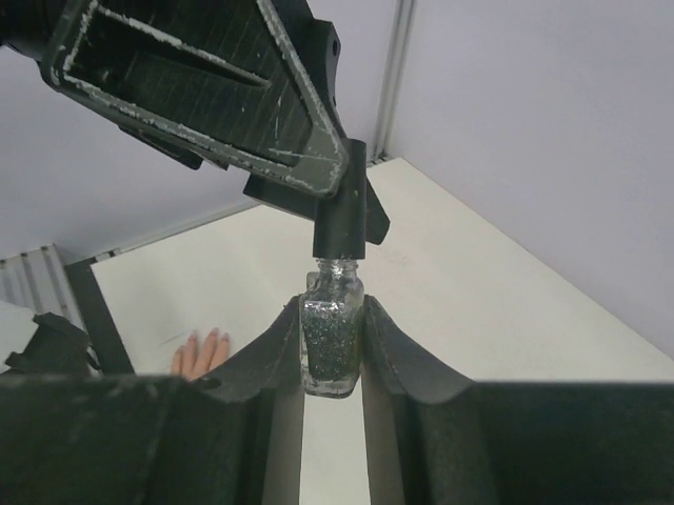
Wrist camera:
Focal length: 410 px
- Could you estimate how far the surface at column 52, row 145 is from the camera, in mm? Number only.
= 606
- Could you estimate how far the surface at column 389, row 139 is from the camera, in mm? Number only.
= 1011
- Could you estimate how far the surface at column 382, row 413 is from the camera, in mm? Number only.
= 71
- Could you estimate how far the surface at column 107, row 46 is from the camera, in mm? Number only.
= 121
